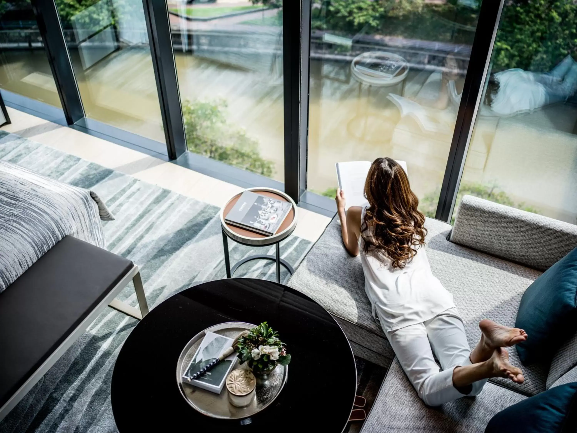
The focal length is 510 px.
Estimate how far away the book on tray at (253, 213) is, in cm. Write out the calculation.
Edge pixels: (230, 209), (282, 223)
Physical span ≈ 28.0 cm
Apparent span = √((282 − 230)² + (223 − 209)²) = 54 px
Depth = focal length × physical span / apparent span = 510 × 28.0 / 54 = 264.4 cm
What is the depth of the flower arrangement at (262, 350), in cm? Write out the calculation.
Edge pixels: (249, 330), (272, 369)
Physical span ≈ 16.4 cm
Apparent span = √((272 − 249)² + (369 − 330)²) = 45 px
Depth = focal length × physical span / apparent span = 510 × 16.4 / 45 = 185.9 cm
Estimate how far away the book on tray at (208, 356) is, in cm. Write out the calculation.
Edge pixels: (226, 336), (200, 388)
Physical span ≈ 22.3 cm
Apparent span = √((226 − 200)² + (388 − 336)²) = 58 px
Depth = focal length × physical span / apparent span = 510 × 22.3 / 58 = 196.1 cm
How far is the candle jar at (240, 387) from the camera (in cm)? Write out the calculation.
Edge pixels: (240, 368), (240, 407)
Physical span ≈ 14.0 cm
Apparent span = 407 − 368 = 39 px
Depth = focal length × physical span / apparent span = 510 × 14.0 / 39 = 183.1 cm
